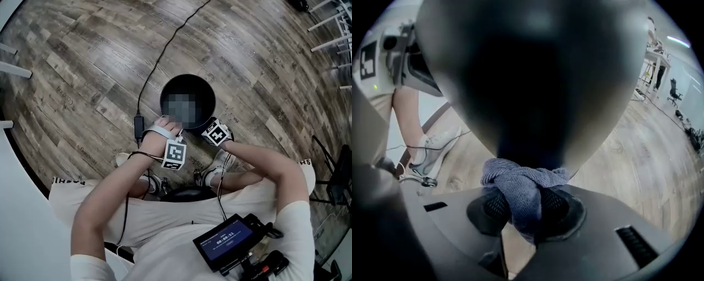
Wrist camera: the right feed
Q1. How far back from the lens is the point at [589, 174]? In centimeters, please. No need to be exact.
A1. 16 centimeters.

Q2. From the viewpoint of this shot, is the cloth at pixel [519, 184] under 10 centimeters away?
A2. Yes.

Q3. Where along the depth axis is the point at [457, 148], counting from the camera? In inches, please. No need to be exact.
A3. 12 inches.

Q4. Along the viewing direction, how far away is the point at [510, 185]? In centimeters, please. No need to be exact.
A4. 7 centimeters.

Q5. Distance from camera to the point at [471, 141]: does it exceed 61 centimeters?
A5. No.

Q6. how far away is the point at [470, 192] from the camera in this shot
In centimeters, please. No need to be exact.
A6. 6 centimeters.

